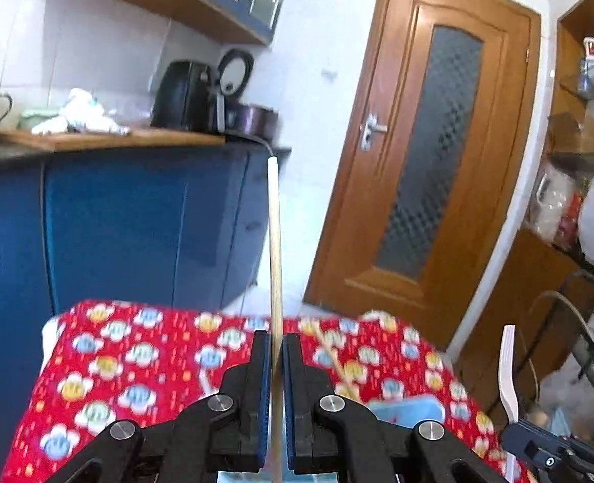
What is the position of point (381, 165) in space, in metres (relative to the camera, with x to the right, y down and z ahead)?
(0.399, -0.360, 1.429)

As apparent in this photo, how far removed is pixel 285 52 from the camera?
1427 mm

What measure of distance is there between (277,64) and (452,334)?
168.7 cm

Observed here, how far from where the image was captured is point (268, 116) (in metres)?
1.362

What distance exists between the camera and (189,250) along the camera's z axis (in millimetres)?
1025

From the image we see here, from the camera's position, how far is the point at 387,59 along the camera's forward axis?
1285mm

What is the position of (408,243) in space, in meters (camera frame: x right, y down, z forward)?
(0.547, 0.005, 1.493)

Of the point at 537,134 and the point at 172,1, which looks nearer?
the point at 172,1

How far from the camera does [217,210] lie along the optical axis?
111.5 centimetres

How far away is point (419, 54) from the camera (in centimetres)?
123.1

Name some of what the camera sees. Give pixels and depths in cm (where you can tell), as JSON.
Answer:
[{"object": "door", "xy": [430, 153], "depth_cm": 135.2}, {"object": "thin pale wooden chopstick", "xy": [274, 266]}, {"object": "red tablecloth", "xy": [143, 369], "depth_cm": 31.5}]

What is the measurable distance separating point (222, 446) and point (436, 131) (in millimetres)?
1531

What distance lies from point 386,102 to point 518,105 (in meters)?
0.678

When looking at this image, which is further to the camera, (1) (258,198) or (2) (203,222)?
(1) (258,198)

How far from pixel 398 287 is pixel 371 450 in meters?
1.585

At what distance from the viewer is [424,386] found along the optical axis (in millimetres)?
401

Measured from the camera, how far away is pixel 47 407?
0.207 meters

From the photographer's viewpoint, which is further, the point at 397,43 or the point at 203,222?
the point at 397,43
